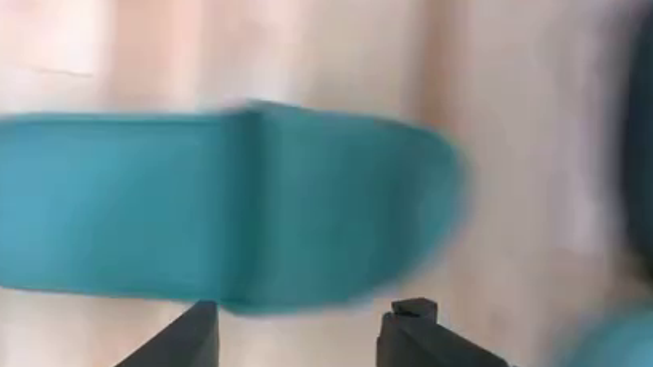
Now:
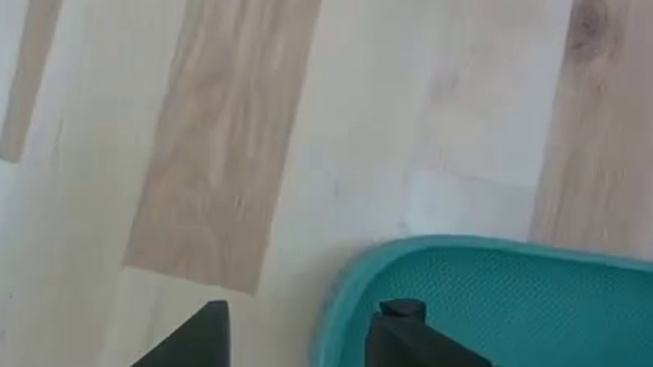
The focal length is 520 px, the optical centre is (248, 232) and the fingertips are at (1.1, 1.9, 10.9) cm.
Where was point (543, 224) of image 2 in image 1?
[104, 97]
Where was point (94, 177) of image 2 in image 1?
out of view
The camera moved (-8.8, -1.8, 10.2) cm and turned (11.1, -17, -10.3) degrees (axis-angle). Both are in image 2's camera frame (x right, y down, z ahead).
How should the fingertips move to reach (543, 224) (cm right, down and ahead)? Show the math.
Same point in image 1: (104, 97)
Lens distortion: small
Without the rotation = (104, 97) rotated by (-11.1, 17, 10.3) degrees = (279, 195)
Disparity in x = 279 - 543 = -264 px
Pixels from centre = 279 - 248 = 31 px
Depth = (focal length * move right - pixels from centre * move ahead) / disparity = (520 * (-8.8) - 31 * 10.2) / (-264) = (-4576 - 316.2) / (-264) = -4892.2 / (-264) = 18.5 cm
Right of the camera = (x - centre x) * depth / focal length = (543 - 248) * 18.5 / 520 = 10.5 cm
Down from the camera = (y - centre y) * depth / focal length = (224 - 232) * 18.5 / 520 = -0.3 cm
Offset = (right, down, depth) - fingertips = (10.5, -0.3, 18.5) - (1.1, 1.9, 10.9) = (9.4, -2.2, 7.6) cm
Would the fingertips close on that exact spot? no
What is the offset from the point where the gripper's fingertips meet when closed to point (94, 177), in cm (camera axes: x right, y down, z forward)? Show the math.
Same point in image 1: out of view, so can't triangulate
Depth by eye: about 18.6 cm
Right of the camera = (x - centre x) * depth / focal length = (94 - 248) * 18.6 / 520 = -5.5 cm
Down from the camera = (y - centre y) * depth / focal length = (177 - 232) * 18.6 / 520 = -2.0 cm
Offset = (right, down, depth) - fingertips = (-5.5, -2.0, 18.6) - (1.1, 1.9, 10.9) = (-6.6, -3.9, 7.7) cm
Would the fingertips close on that exact spot? no
